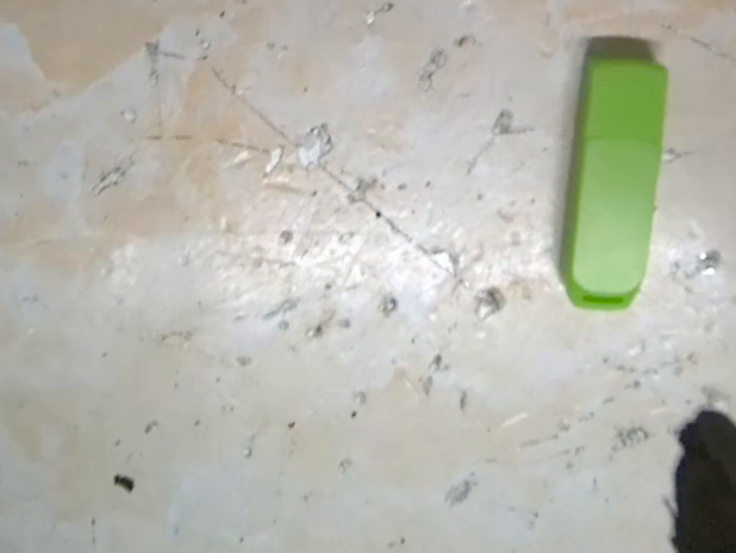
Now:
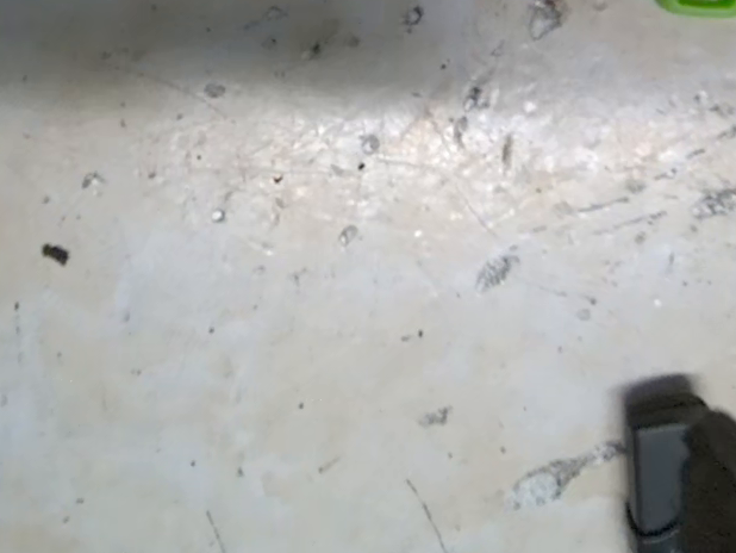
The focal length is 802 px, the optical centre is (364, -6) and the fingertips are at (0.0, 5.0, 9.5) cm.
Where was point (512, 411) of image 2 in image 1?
out of view
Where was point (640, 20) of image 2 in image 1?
[557, 307]
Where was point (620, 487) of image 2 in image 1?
out of view
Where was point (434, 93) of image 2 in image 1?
[406, 360]
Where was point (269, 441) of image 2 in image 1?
out of view
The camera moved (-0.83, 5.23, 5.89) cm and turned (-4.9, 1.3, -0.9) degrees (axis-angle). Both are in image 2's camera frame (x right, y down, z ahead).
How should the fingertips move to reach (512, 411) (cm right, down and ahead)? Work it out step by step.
Match in image 1: out of view, so can't triangulate
Estimated depth ≈ 17.0 cm
Right of the camera ≈ 3.2 cm
Down from the camera ≈ 8.3 cm
From the fingertips = (right, down, depth) − fingertips = (3.2, 8.3, 17.0) − (0.0, 5.0, 9.5) = (3.2, 3.3, 7.5) cm
Between the fingers? no
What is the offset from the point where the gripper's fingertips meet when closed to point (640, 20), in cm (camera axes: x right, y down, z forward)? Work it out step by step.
Match in image 1: (557, 307)
Lens distortion: small, but non-square pixels can throw off triangulation
Estimated depth ≈ 15.0 cm
Right of the camera = (x − centre x) × depth / focal length = (640 − 364) × 15.0 / 802 = 5.2 cm
Down from the camera = (y − centre y) × depth / focal length = (20 − (-6)) × 15.0 / 802 = 0.5 cm
From the fingertips = (right, down, depth) − fingertips = (5.2, 0.5, 15.0) − (0.0, 5.0, 9.5) = (5.2, -4.5, 5.5) cm
Between the fingers? no
